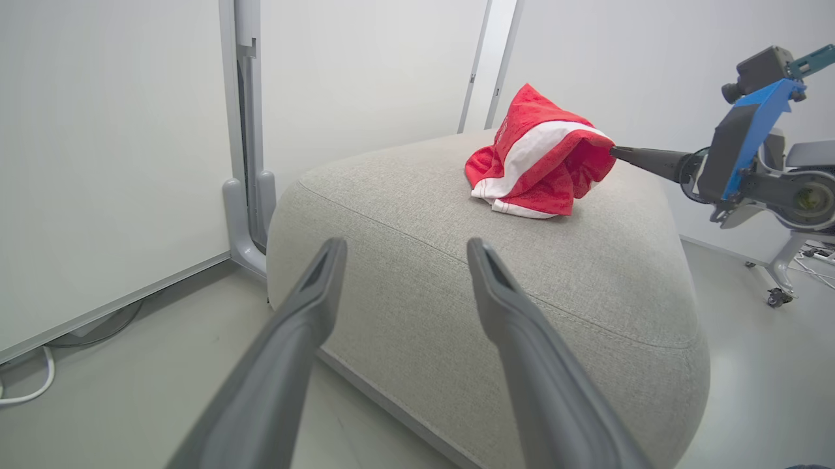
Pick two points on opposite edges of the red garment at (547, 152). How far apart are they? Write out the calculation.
Actual size ≈ 13.2 cm
Opposite edges: (504, 212), (575, 115)
Size in the image = sqrt((575 - 504)^2 + (212 - 115)^2) = 120 px
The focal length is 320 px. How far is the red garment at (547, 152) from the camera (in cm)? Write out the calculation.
Depth = focal length * actual size / size in the image = 320 * 13.2 / 120 = 35.2 cm
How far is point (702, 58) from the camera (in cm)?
100.8
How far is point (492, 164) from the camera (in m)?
0.41
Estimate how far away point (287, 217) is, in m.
0.43
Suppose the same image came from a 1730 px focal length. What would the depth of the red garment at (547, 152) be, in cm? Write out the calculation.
Depth = focal length * actual size / size in the image = 1730 * 13.2 / 120 = 190.3 cm
